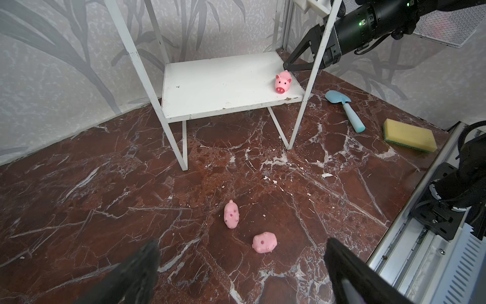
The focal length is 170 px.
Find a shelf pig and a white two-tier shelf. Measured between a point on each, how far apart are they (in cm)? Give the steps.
Shelf pig: pixel (283, 81), depth ≈ 34.7 cm
White two-tier shelf: pixel (223, 84), depth ≈ 37.4 cm
Difference across the image ≈ 12.4 cm
Depth difference = 37.4 - 34.7 = 2.7 cm
Distance = √(difference across the image² + depth difference²) = √(12.4² + 2.7²) = 12.7 cm
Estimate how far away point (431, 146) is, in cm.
45.0
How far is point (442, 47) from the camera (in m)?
0.494
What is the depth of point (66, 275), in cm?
31.2
